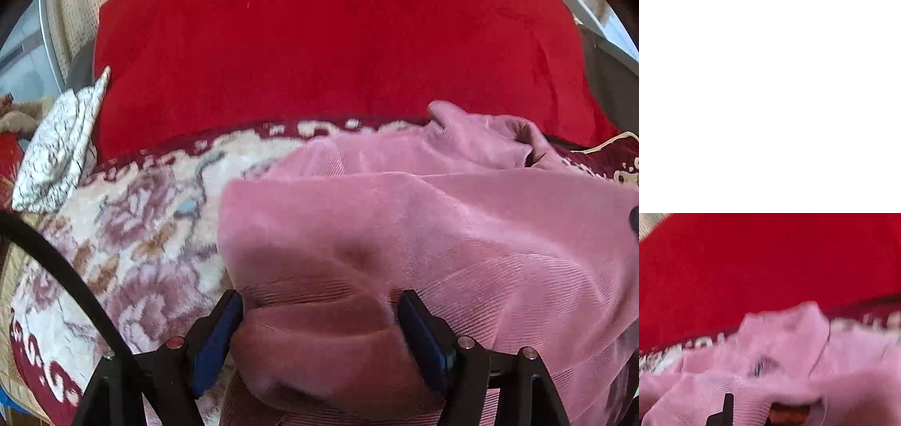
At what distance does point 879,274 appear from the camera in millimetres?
354

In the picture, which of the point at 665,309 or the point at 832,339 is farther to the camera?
the point at 665,309

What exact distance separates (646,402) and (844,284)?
0.446m

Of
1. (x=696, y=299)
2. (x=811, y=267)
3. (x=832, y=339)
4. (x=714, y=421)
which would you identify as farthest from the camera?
(x=696, y=299)

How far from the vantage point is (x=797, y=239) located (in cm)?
43.7

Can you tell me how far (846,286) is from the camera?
0.386 m

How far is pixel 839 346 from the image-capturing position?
0.209 m

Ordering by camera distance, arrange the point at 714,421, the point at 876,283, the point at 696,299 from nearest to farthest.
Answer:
the point at 714,421, the point at 876,283, the point at 696,299

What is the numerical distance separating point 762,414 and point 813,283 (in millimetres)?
369

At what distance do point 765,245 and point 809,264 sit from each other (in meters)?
0.130

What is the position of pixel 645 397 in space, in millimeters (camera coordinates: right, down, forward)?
(-194, 118, 221)

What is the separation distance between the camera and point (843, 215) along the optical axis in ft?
1.270

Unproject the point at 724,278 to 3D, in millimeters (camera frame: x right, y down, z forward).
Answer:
(-125, -119, 510)

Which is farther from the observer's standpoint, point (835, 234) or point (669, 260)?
point (669, 260)

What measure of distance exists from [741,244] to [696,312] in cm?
24.8

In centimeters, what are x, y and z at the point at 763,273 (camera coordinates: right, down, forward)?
(-1.4, -11.8, 46.8)

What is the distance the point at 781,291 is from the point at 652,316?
0.525 metres

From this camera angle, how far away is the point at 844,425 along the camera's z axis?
119 millimetres

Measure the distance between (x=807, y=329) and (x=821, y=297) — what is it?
19.4 centimetres

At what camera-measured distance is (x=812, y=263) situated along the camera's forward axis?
0.420 meters

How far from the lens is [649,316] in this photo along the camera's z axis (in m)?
0.634

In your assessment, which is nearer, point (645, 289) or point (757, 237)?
point (757, 237)

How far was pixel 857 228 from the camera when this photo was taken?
0.374 meters
